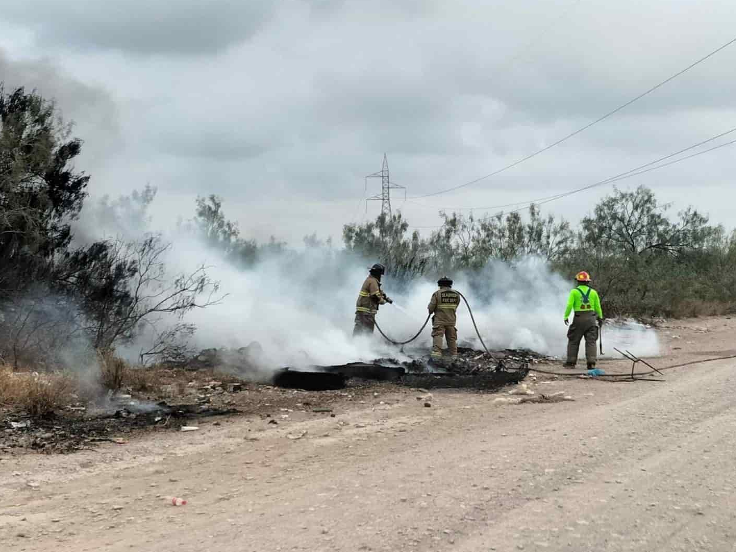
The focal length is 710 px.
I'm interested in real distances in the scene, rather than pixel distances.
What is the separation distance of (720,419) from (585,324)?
5.93 meters

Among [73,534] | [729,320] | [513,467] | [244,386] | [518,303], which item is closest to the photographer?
[73,534]

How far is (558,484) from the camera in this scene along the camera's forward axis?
5.53 m

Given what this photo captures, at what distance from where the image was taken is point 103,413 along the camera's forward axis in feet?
27.6

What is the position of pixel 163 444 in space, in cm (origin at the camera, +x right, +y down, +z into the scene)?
(-205, 170, 716)

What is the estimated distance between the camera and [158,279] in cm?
1341

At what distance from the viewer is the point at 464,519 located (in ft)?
15.6

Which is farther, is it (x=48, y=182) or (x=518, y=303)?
(x=518, y=303)

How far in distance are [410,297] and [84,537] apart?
14.9 meters

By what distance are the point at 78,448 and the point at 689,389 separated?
835 cm

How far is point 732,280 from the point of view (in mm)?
34644

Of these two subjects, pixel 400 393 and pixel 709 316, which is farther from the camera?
pixel 709 316

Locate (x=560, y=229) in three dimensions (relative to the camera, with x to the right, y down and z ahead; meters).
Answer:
(9.75, -2.35, 35.75)

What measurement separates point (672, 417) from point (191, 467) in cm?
547

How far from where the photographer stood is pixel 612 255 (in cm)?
3176

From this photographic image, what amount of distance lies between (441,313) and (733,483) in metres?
8.80

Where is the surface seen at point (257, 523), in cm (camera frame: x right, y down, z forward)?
(-74, 165, 476)

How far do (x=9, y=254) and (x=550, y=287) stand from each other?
46.5ft

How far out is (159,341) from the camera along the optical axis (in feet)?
42.3

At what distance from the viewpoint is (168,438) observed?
744 cm

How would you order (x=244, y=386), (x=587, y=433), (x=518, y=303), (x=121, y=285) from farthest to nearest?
1. (x=518, y=303)
2. (x=121, y=285)
3. (x=244, y=386)
4. (x=587, y=433)

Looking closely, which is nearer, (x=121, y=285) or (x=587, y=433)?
(x=587, y=433)

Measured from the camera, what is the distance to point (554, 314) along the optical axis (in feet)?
62.2
